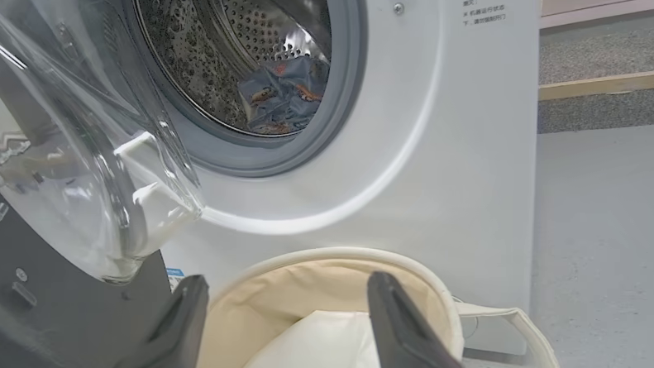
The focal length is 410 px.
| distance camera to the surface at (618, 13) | 42in. |
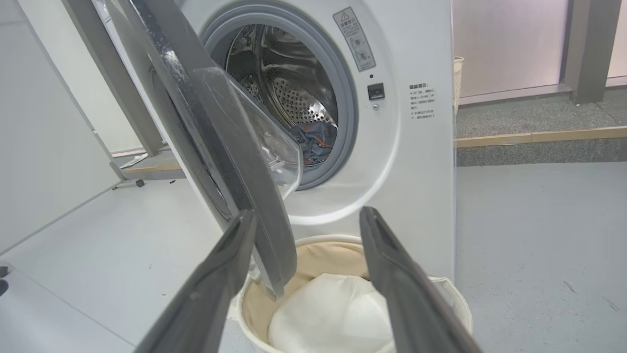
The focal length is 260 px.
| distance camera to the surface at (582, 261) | 23in. |
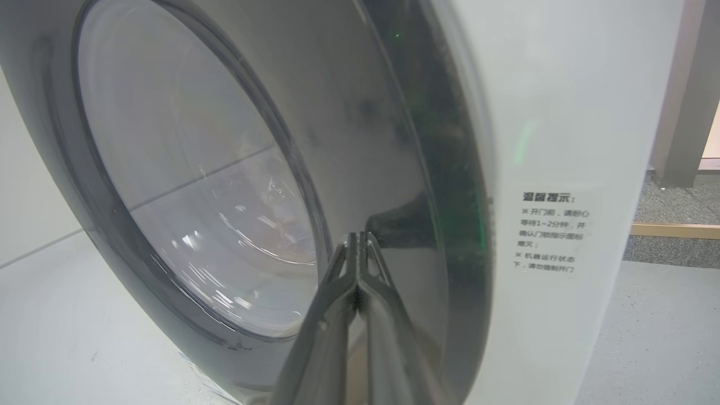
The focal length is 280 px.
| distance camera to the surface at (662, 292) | 24in. |
